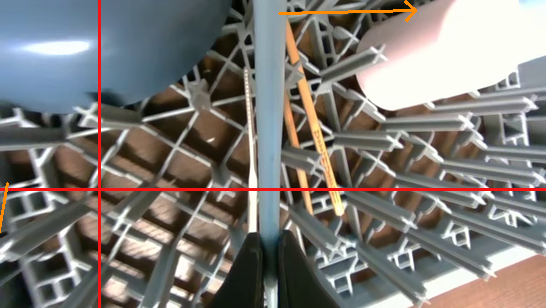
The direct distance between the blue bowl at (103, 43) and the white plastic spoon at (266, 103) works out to 10.2 cm.
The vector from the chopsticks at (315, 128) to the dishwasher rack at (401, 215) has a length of 8.7 cm.
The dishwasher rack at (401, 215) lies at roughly 17.7 cm from the camera.
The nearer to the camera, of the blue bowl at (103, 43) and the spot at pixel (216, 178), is the blue bowl at (103, 43).
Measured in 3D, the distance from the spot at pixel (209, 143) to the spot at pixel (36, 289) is 16.3 cm.
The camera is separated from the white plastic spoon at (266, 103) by 7.9 cm.
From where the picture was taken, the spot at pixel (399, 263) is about 26.7 cm away.
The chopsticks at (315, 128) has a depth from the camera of 22.0 cm.
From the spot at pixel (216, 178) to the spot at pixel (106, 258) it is 11.7 cm.
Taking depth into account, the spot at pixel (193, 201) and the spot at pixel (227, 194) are 2.9 cm apart.
